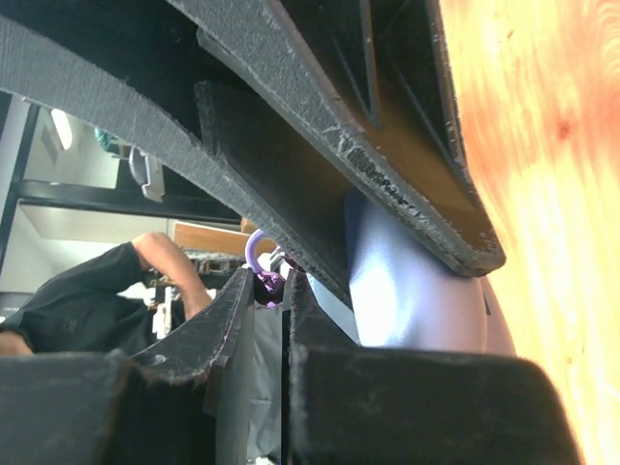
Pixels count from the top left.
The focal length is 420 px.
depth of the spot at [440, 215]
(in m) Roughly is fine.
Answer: 0.08 m
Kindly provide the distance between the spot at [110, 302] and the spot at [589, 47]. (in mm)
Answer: 1007 mm
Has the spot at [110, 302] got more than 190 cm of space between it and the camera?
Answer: No
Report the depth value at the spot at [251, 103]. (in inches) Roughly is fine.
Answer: 5 in
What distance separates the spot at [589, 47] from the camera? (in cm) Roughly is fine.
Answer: 34 cm
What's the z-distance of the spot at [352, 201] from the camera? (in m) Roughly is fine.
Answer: 0.11 m
